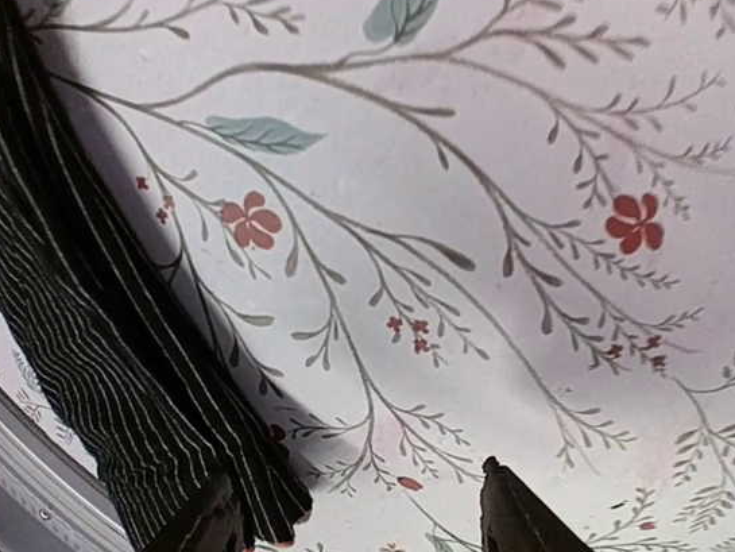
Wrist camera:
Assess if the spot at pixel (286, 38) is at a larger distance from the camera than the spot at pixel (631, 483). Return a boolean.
false
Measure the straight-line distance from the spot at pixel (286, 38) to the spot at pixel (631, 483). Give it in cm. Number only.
15.3
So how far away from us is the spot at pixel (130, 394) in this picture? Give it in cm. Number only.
12.2
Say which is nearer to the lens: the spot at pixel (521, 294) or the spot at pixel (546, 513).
spot at pixel (546, 513)
